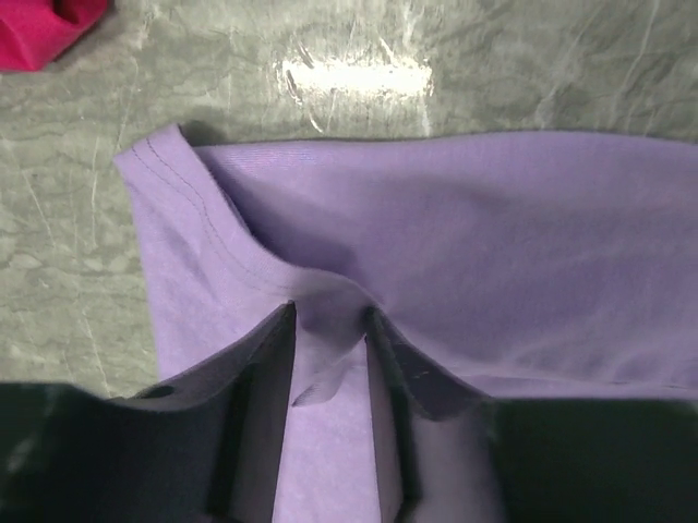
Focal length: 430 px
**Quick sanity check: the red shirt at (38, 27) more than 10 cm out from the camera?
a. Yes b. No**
a

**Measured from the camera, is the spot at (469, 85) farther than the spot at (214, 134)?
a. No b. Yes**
a

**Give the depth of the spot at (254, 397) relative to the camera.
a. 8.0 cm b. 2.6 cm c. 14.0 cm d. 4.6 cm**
a

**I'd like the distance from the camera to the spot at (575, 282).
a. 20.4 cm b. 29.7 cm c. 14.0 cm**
c

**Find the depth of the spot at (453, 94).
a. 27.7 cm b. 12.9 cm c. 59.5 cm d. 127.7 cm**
b

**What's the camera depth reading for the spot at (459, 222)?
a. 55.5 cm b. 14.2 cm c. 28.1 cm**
b

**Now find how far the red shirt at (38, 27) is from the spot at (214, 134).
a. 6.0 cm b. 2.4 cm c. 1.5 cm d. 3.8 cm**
a

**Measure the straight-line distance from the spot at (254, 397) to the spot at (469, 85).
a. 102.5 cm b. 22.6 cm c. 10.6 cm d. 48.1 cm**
c

